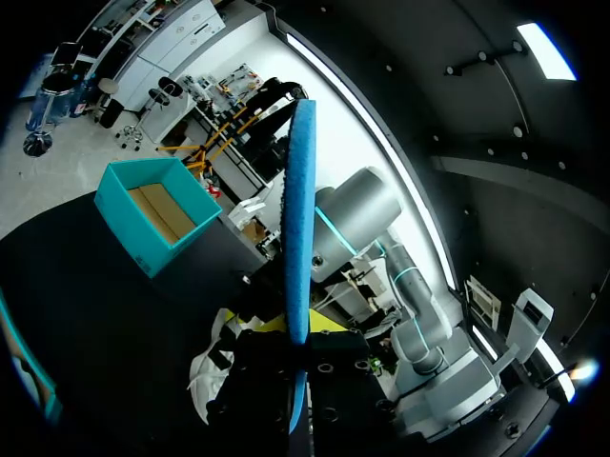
<question>Which one is less deep in the scene, the point at (154, 177) or the point at (215, 148)?
A. the point at (215, 148) B. the point at (154, 177)</question>
<answer>B</answer>
<question>Quick check: how far is the point at (451, 226) from the point at (350, 100)?
A. 1.40m B. 2.75m C. 5.38m</question>
<answer>B</answer>
<question>Find which of the point at (451, 226) and the point at (350, 100) lies farther from the camera.
A. the point at (451, 226) B. the point at (350, 100)</question>
<answer>A</answer>
